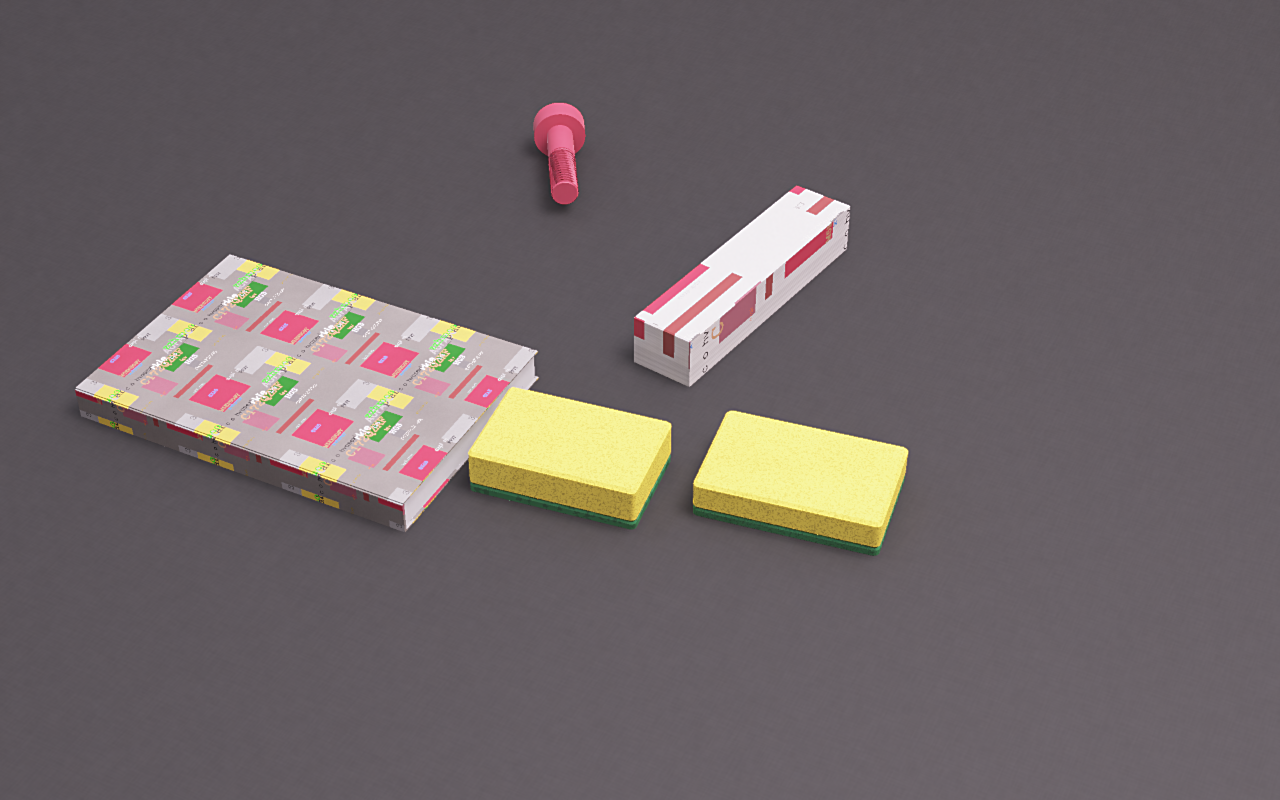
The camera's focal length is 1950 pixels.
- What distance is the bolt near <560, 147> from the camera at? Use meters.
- It's about 1.42 m away.
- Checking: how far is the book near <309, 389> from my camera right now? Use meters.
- About 1.21 m from the camera.
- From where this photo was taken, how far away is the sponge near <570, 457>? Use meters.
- About 1.15 m from the camera.
